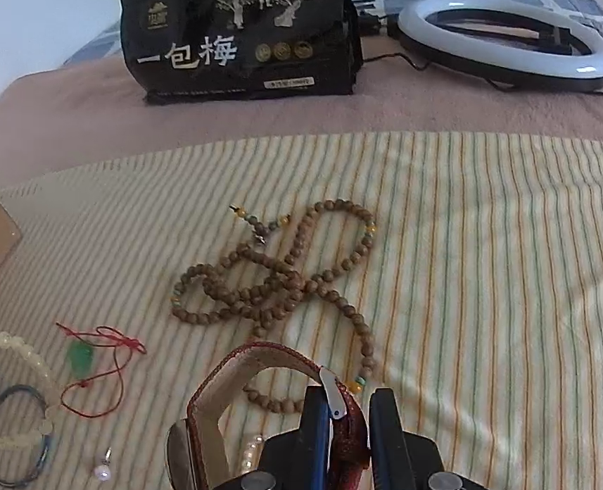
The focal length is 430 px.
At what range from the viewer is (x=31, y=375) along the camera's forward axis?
0.241 metres

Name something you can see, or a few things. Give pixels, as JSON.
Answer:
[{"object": "watch", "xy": [226, 423]}]

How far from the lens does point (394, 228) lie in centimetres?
26.1

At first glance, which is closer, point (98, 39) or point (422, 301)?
point (422, 301)

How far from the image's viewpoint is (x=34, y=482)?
0.193 meters

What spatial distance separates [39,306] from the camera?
0.279 meters

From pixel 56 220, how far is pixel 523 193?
373 mm

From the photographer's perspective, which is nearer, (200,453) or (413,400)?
(200,453)

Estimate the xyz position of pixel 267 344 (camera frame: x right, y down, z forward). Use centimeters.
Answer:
(-1.1, 3.0, 13.0)

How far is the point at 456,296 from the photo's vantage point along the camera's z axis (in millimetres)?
225

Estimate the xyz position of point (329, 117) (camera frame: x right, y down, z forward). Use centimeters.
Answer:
(2.3, -10.9, 36.1)

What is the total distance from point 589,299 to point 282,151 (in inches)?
9.51

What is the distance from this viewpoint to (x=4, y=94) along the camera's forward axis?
0.588m

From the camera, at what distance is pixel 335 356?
0.216 metres

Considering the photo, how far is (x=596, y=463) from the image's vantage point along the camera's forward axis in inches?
5.95

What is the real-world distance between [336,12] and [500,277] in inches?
9.98

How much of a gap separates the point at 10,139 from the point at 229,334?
0.486m

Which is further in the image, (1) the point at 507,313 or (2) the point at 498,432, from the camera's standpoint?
(1) the point at 507,313
